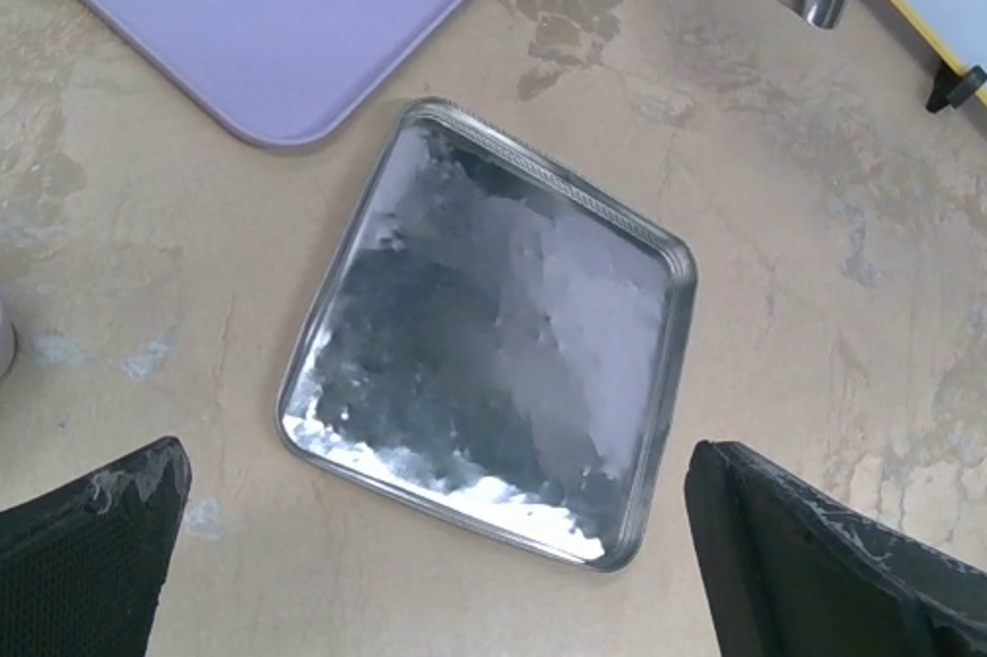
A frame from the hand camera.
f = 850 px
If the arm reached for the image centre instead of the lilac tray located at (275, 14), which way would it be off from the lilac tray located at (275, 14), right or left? right
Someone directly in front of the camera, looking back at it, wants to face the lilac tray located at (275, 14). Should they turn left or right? right
